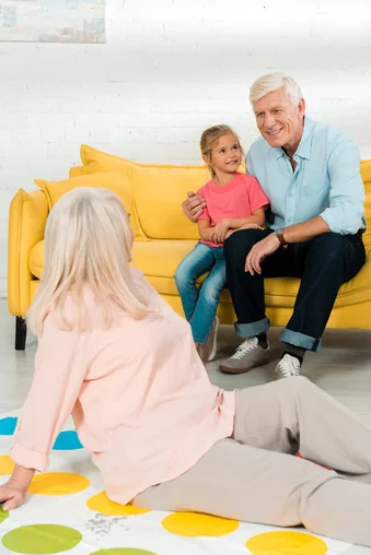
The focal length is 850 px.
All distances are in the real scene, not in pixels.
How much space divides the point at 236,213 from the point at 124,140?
1.44 metres

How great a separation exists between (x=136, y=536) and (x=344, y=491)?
17.0 inches

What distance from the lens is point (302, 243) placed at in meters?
2.99

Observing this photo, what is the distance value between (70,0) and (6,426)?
105 inches

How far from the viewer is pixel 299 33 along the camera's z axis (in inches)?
168

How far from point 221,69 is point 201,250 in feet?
4.98

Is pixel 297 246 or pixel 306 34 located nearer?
pixel 297 246

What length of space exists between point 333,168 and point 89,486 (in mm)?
1544

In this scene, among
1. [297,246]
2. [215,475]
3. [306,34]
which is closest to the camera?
[215,475]

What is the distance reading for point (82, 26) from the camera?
14.3ft

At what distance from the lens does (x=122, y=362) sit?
172 cm

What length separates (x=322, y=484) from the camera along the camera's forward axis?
5.23 ft

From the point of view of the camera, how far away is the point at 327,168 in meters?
3.04

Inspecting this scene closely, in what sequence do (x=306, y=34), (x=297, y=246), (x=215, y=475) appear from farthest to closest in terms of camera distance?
(x=306, y=34), (x=297, y=246), (x=215, y=475)

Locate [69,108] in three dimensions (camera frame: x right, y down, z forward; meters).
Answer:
(-0.61, -0.89, 4.45)

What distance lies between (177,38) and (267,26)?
0.46 m

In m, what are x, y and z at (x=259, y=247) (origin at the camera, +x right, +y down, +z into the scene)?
(0.26, -0.10, 2.93)

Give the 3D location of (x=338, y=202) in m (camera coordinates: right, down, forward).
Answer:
(0.53, -0.26, 2.94)

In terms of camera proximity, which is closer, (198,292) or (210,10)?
(198,292)

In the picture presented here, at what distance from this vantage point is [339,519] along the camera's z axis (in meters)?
1.59

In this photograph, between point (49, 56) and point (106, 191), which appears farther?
point (49, 56)

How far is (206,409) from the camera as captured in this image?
1.78m

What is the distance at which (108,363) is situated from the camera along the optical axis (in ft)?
5.64
